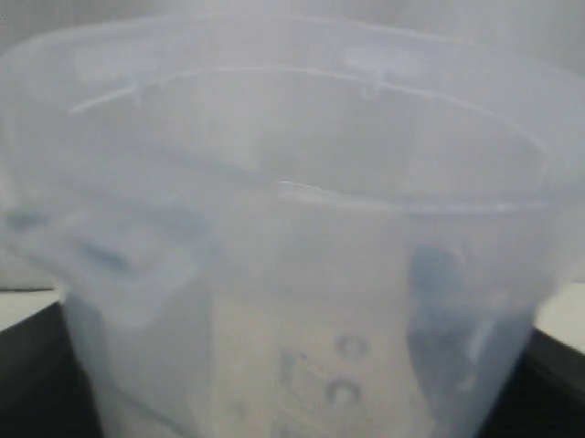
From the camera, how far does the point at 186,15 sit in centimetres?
21.6

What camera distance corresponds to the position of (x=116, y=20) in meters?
0.21

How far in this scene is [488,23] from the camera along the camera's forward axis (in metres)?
0.26

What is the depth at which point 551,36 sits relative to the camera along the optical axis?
0.892 ft

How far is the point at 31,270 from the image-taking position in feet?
0.94

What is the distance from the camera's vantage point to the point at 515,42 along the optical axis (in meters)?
0.27

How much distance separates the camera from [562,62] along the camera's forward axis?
28.3 cm

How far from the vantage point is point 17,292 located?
0.949 feet

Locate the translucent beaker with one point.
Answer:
(292, 229)

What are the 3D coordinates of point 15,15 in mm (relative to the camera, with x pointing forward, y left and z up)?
(202, 122, 82)

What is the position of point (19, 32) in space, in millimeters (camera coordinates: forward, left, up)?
(206, 123, 75)
